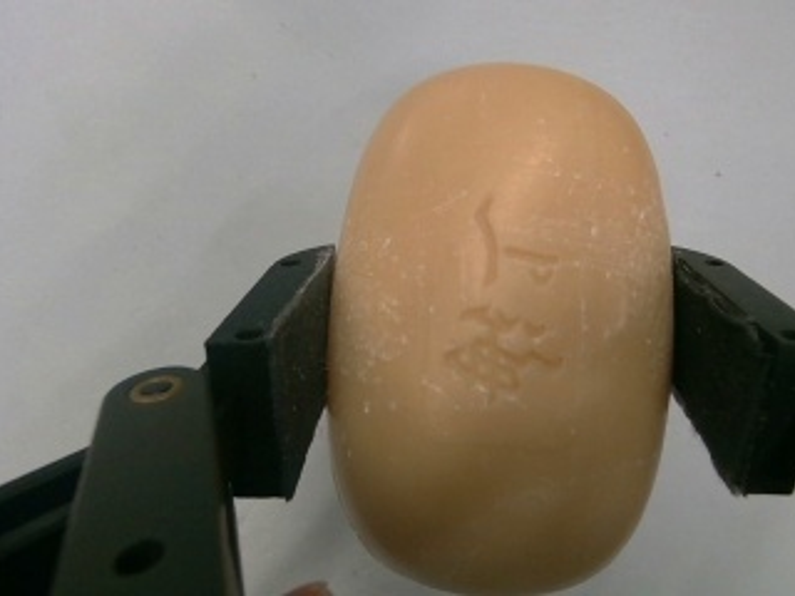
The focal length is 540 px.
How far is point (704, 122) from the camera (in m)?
0.171
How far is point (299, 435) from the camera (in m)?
0.080
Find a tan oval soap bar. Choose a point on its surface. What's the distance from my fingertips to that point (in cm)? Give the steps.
Where the fingertips would meet: at (486, 274), depth ≈ 10.8 cm
Tan oval soap bar: at (500, 311), depth ≈ 7.4 cm
Forward = object depth - fingertip depth = 7.4 - 10.8 = -3.4 cm
Right of the fingertips ≈ 0.0 cm
Down from the fingertips ≈ 0.6 cm
Straight-line distance = sqrt(forward^2 + right^2 + down^2) = sqrt((-3.4)^2 + 0.0^2 + 0.6^2) = 3.5 cm
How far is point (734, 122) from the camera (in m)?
0.172
